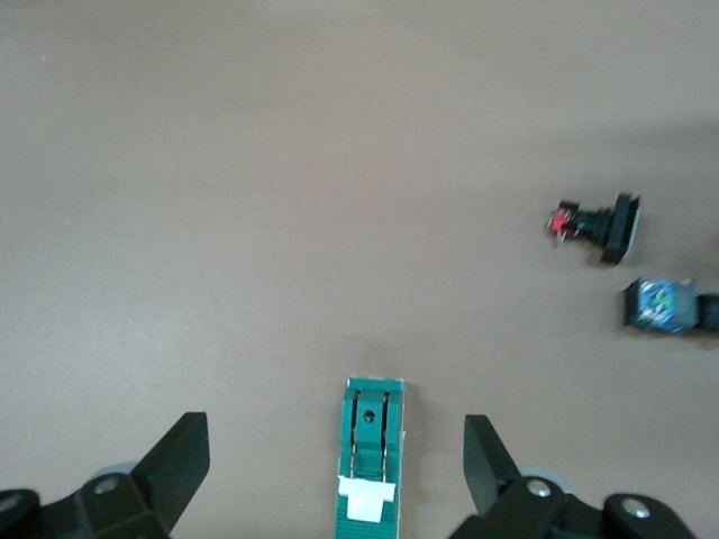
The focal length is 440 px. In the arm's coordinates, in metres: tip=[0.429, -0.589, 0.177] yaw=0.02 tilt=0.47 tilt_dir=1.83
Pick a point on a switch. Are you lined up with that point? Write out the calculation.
Switch: at (371, 467)
Where the gripper would land: (375, 440)
Error right in the image ≈ -0.004 m
Error up in the image ≈ -0.019 m
Image right, in the arm's axes = (cos(yaw), sin(yaw)) = (cos(0.02), sin(0.02)) = (1.000, 0.020)
Image up, in the arm's axes = (-sin(yaw), cos(yaw)) = (-0.020, 1.000)
Move = error right · image right + error up · image up = -0.004 · (1.000, 0.020) + (-0.019) · (-0.020, 1.000) = (-0.004, -0.019) m
Target = tip + move = (0.429, -0.589) + (-0.004, -0.019) = (0.425, -0.608) m
Length of the move = √((-0.004)² + (-0.019)²) = 0.019 m
Lined up (within 0.02 m)? 0.019 < 0.02, so yes
